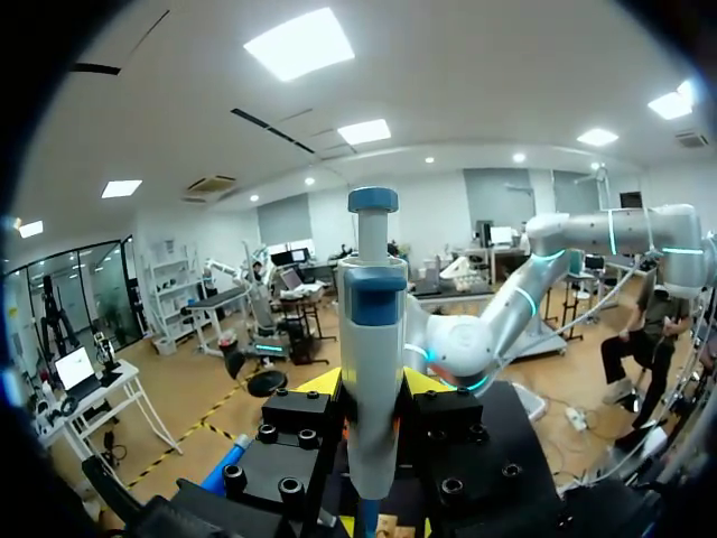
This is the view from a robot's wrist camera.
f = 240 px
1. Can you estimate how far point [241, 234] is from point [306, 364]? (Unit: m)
4.44 metres
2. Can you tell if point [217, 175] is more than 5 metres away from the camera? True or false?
false
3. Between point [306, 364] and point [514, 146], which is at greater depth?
point [514, 146]
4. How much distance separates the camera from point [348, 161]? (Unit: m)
3.57 metres
